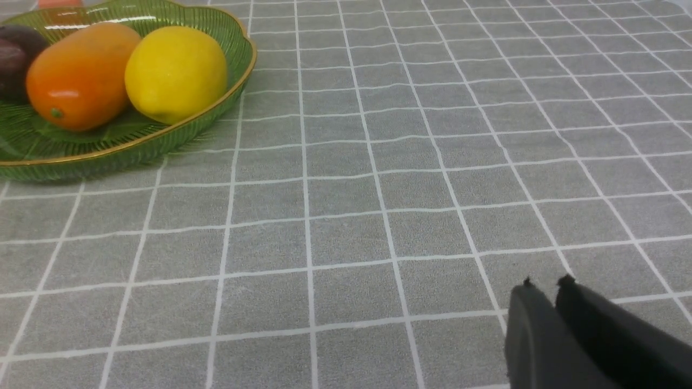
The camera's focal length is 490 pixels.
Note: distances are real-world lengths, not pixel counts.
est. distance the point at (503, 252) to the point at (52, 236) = 10.4 inches
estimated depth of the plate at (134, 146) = 11.7 inches
